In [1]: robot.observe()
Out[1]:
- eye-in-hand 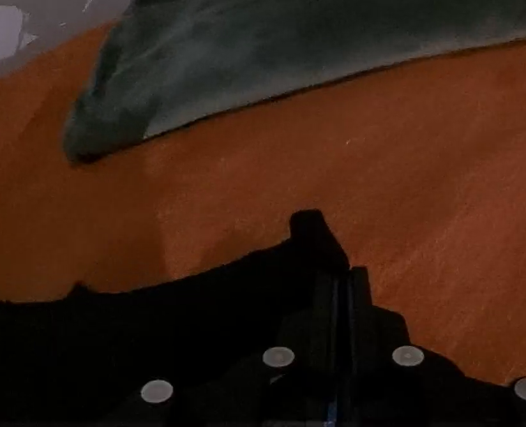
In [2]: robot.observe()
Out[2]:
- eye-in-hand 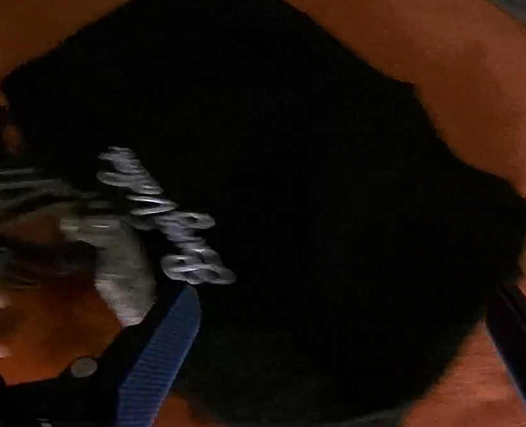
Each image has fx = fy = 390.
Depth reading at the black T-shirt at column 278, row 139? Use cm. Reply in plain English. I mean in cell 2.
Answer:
The z-distance from the camera to the black T-shirt at column 278, row 139 is 35.0 cm.
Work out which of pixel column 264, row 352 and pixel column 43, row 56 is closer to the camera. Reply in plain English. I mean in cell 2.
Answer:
From the camera's viewpoint, the closer of pixel column 264, row 352 and pixel column 43, row 56 is pixel column 264, row 352.
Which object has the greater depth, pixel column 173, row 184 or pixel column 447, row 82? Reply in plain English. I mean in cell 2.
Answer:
Ranking pixel column 173, row 184 and pixel column 447, row 82 by depth, the farther comes out as pixel column 447, row 82.
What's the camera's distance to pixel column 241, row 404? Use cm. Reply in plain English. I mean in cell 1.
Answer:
Along the camera's viewing axis, pixel column 241, row 404 is 7.4 cm out.
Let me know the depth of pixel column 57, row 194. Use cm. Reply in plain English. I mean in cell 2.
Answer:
The depth at pixel column 57, row 194 is 32.0 cm.
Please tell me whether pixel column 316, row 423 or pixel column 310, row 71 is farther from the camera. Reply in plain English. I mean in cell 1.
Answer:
Checking pixel column 316, row 423 against pixel column 310, row 71, the farther from the camera turns out to be pixel column 310, row 71.
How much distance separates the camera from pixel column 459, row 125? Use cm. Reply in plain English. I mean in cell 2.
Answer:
In camera coordinates, pixel column 459, row 125 has a depth of 36.4 cm.
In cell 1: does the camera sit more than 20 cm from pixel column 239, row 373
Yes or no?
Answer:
no
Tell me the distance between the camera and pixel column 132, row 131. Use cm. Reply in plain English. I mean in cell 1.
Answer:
Pixel column 132, row 131 is at a depth of 30.2 cm.
